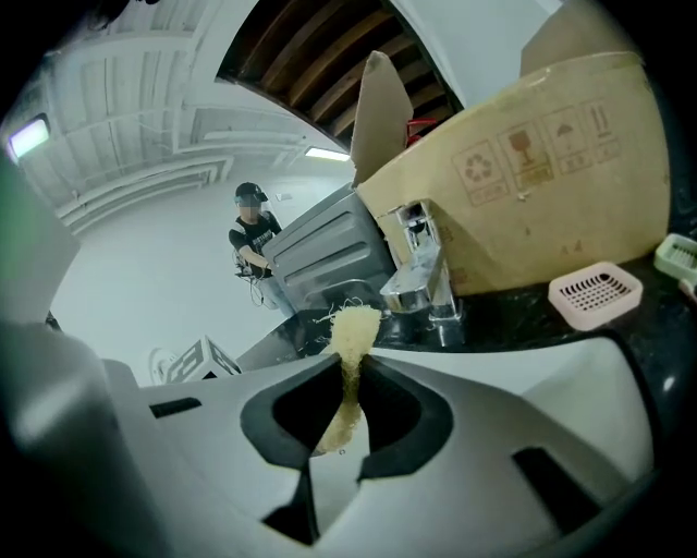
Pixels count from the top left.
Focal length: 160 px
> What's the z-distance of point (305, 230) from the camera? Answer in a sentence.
The distance between the lens and point (305, 230) is 52.3 centimeters.
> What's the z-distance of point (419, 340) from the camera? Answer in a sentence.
The distance between the lens and point (419, 340) is 21.4 centimeters.
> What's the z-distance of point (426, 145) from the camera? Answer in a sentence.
The distance between the lens and point (426, 145) is 16.2 centimeters.
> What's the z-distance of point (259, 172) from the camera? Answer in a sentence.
The distance between the lens and point (259, 172) is 215.8 centimeters.
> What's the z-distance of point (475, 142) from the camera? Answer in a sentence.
The distance between the lens and point (475, 142) is 12.8 centimeters.
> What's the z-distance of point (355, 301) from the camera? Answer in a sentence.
The distance between the lens and point (355, 301) is 55.9 centimeters.
